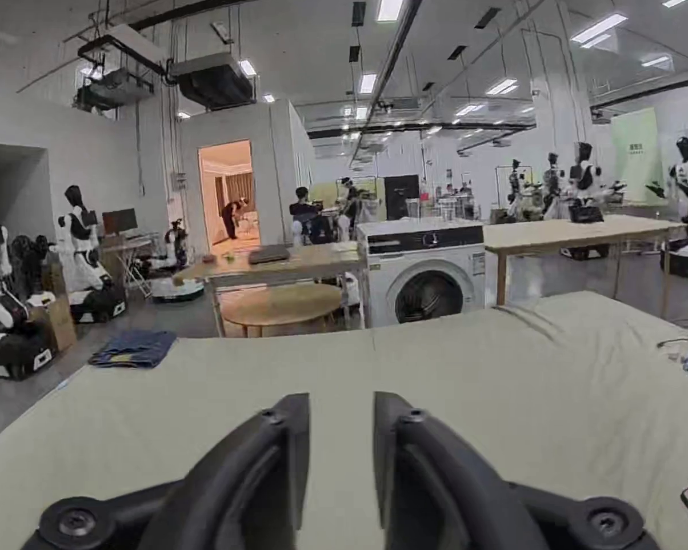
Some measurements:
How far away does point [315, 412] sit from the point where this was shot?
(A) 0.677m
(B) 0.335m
A
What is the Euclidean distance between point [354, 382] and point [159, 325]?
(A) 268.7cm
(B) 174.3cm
A
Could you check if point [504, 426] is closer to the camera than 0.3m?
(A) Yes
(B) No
B
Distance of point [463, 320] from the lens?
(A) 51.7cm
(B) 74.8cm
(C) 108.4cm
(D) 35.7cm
C
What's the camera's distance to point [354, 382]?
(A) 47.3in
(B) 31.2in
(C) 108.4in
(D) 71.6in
B
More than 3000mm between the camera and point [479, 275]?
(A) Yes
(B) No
B
